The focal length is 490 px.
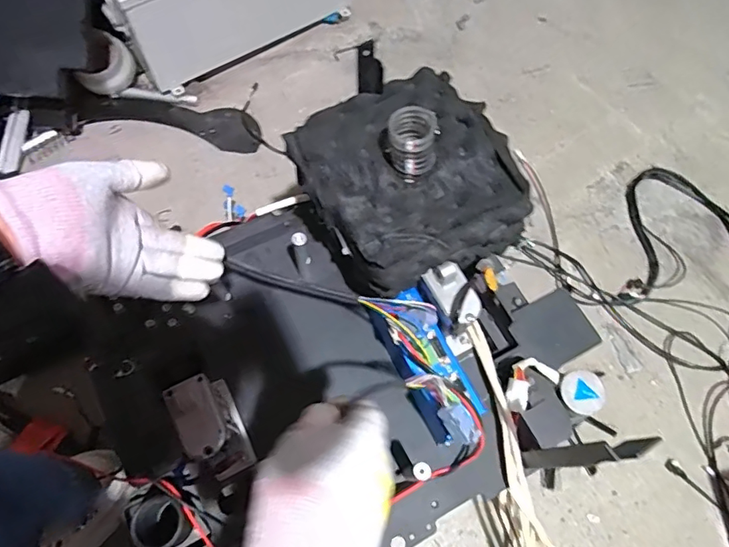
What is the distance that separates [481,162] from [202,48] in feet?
2.043

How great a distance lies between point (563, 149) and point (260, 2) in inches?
23.99

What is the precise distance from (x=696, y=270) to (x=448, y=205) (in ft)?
1.855

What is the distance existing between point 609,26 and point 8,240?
3.757ft

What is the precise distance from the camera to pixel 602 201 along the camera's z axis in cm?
86.3

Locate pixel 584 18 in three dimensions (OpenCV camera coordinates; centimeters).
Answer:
(46.6, -54.0, 104.3)

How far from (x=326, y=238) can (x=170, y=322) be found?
0.212 metres

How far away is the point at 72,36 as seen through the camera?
0.759 m

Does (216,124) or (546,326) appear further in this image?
(216,124)

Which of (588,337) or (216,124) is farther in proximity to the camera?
(216,124)

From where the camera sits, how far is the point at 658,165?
89.2 centimetres

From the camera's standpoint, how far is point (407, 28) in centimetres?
101.9

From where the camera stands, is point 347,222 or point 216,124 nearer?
point 347,222

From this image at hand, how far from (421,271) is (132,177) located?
27.0 centimetres

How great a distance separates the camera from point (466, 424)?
442 millimetres

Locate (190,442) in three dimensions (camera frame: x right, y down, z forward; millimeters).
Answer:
(-152, 148, 431)

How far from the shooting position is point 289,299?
594 mm

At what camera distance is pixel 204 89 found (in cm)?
93.3

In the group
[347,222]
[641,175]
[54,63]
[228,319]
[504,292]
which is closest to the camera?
[347,222]

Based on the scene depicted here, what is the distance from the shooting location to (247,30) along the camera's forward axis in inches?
35.80

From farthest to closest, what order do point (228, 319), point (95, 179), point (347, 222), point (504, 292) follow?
point (504, 292) > point (228, 319) > point (347, 222) > point (95, 179)

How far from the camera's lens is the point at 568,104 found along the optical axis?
946mm

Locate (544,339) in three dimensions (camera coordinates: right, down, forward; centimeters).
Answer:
(22.3, 8.1, 60.8)
